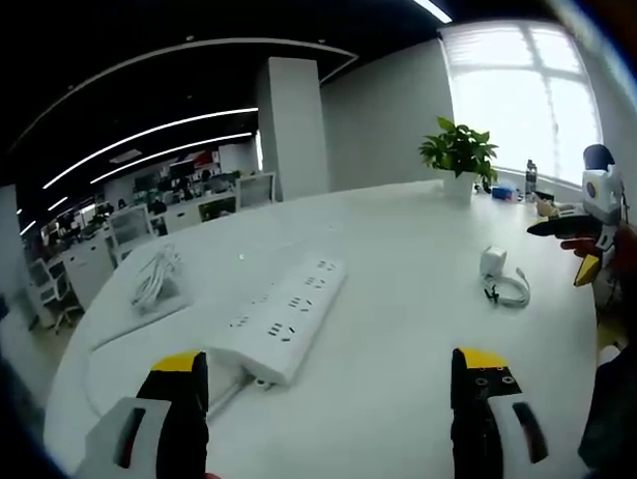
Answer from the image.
**Tell me how far into the scene the point at 346,390 sits, measured from the camera. In millimetres, please. Number only.**
150

**Which one is closer to the lens, the point at 284,120 or the point at 428,212, in this image?**
point at 428,212

**Please tell me the depth of the point at 175,294 as seen from the camera. In millimetres, please. Number only.**
316

**the depth at the point at 355,310, in millimetres? Number only.**
248

**Report the depth value at the point at 191,298. In millimetres, please. Number only.**
309

**distance from camera to the point at 459,307, in millimetres? Number only.**
219

